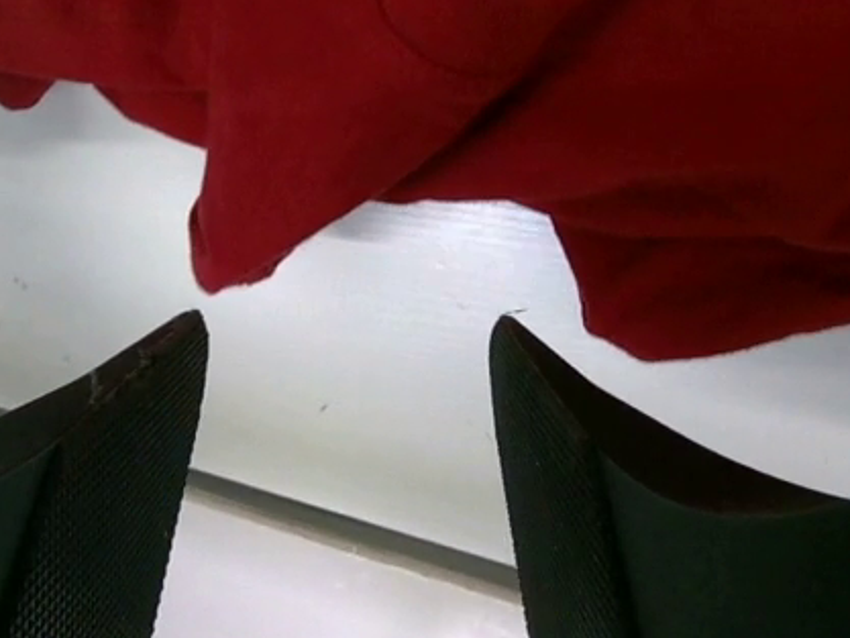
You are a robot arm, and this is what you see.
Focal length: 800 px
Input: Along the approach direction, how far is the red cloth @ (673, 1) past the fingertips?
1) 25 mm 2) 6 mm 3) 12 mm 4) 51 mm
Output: 4
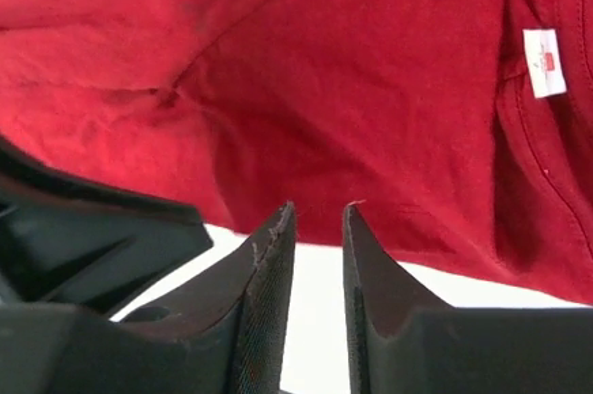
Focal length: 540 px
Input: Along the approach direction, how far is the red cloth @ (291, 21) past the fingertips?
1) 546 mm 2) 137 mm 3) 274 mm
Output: 2
